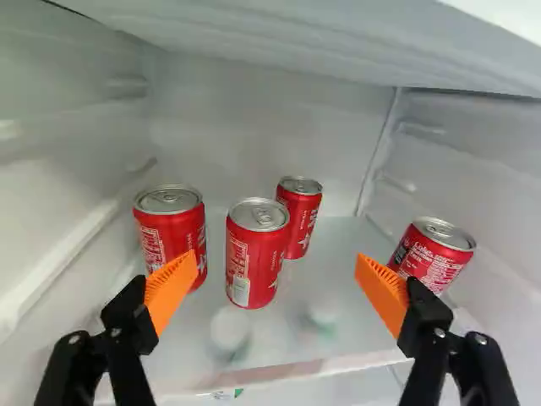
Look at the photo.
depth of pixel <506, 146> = 19.8cm
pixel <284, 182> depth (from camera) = 25.0cm
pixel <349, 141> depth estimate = 34.8cm
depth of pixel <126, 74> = 20.9cm
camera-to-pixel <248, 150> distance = 32.7cm
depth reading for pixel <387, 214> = 35.7cm
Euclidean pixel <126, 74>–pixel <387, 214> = 41.2cm
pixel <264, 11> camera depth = 8.5cm
